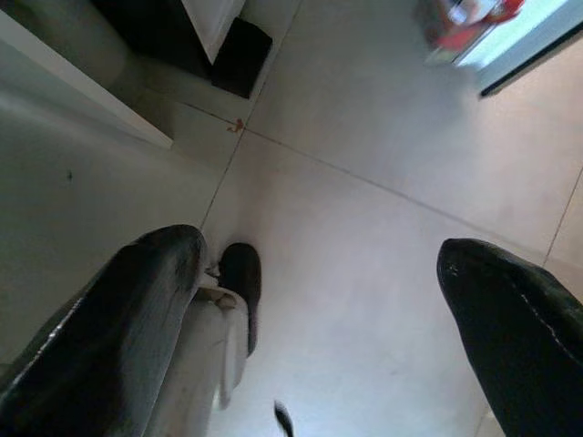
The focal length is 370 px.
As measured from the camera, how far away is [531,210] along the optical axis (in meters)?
0.654

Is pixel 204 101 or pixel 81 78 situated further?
pixel 204 101

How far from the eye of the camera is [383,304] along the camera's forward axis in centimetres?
64.9

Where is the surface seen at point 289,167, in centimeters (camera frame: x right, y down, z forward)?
(-0.4, -7.8, 62.8)

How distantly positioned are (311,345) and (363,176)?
0.307 metres

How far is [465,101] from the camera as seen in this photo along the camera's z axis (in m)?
0.628

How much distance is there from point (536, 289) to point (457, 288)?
25 millimetres

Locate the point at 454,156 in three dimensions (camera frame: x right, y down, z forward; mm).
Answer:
(281, -101, 638)

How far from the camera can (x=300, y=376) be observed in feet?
2.105

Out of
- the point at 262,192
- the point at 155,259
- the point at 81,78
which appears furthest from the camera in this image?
the point at 262,192

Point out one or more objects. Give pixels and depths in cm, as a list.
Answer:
- open door (510, 40): 58.2 cm

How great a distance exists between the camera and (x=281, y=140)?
2.094 feet

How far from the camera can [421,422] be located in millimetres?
664

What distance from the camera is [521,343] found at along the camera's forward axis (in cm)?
7.0

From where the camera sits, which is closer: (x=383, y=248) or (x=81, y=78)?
(x=81, y=78)

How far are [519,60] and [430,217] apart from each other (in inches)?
11.09

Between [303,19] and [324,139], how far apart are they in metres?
0.209

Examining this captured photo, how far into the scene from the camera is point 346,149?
0.633 meters
